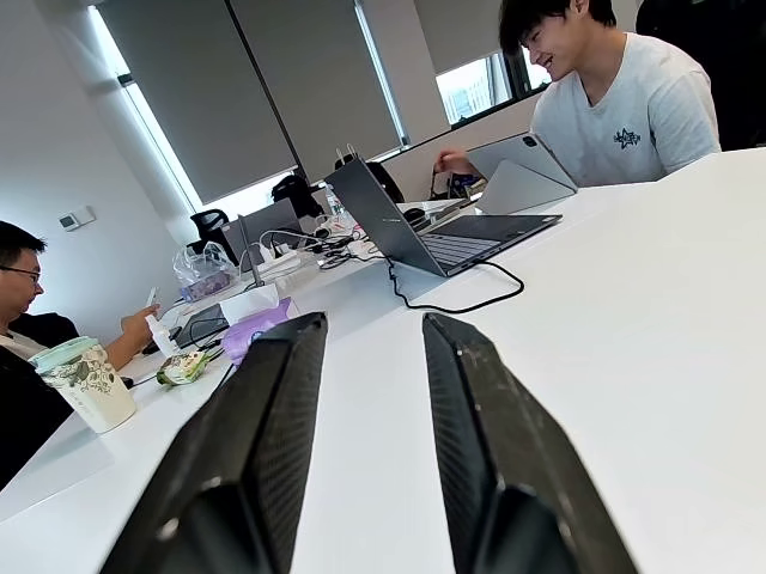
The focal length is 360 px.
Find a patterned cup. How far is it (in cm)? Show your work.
Pixel: (80, 386)
Opposite edges: (59, 344), (117, 426)
Apparent span = √((117 − 59)² + (426 − 344)²) = 100 px
True span ≈ 15.1 cm
Distance from the camera = focal length × true span ÷ apparent span = 360 × 15.1 ÷ 100 = 54.4 cm
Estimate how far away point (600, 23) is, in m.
0.797
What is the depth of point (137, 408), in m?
0.634
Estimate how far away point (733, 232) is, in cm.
40.8
